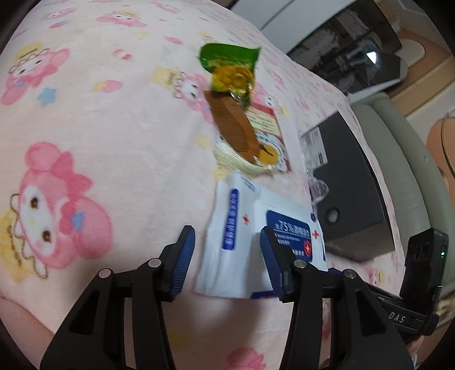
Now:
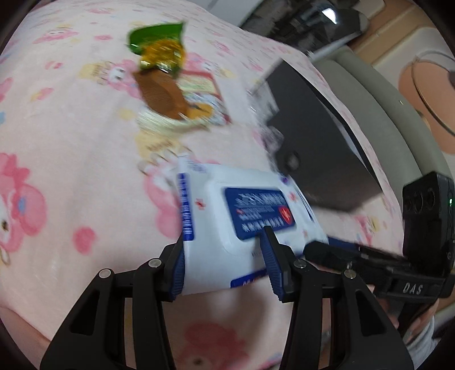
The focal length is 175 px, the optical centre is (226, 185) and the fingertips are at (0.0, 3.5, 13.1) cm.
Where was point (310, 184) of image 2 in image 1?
[340, 237]
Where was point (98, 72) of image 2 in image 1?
[172, 81]
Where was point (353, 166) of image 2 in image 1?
[375, 220]
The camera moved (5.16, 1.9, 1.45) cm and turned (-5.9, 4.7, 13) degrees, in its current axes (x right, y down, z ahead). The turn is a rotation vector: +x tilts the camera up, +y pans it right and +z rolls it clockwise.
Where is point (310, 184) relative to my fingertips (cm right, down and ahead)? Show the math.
Same point in image 1: (340, 237)
Lens distortion: too large to triangulate
Depth by eye: about 19.8 cm
Right of the camera: about 10.4 cm
Down from the camera: about -0.1 cm
Offset = (right, down, depth) - fingertips = (10.4, -0.1, 19.8) - (0.0, 3.5, 13.1) = (10.4, -3.6, 6.7) cm
Between the fingers? no
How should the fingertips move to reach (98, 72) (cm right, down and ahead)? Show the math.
Same point in image 1: (172, 81)
Lens distortion: too large to triangulate
Depth by eye: about 13.3 cm
Right of the camera: about -15.4 cm
Down from the camera: about -13.5 cm
Offset = (right, down, depth) - fingertips = (-15.4, -13.5, 13.3) - (0.0, 3.5, 13.1) = (-15.4, -17.0, 0.2) cm
Between the fingers? no
